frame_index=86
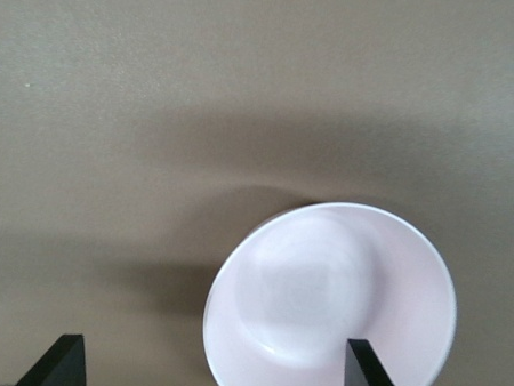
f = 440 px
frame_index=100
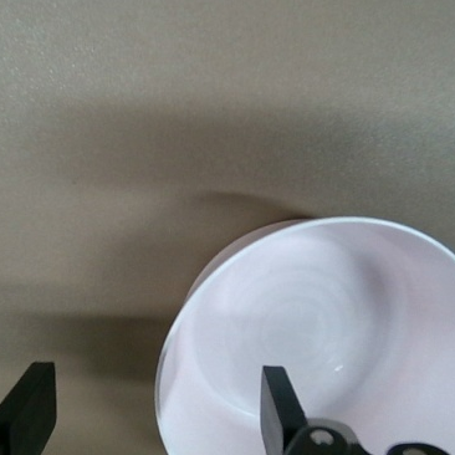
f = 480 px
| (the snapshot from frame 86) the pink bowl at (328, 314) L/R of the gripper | right |
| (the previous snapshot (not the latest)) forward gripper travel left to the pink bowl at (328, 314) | 8 centimeters |
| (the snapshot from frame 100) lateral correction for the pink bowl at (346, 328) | right |
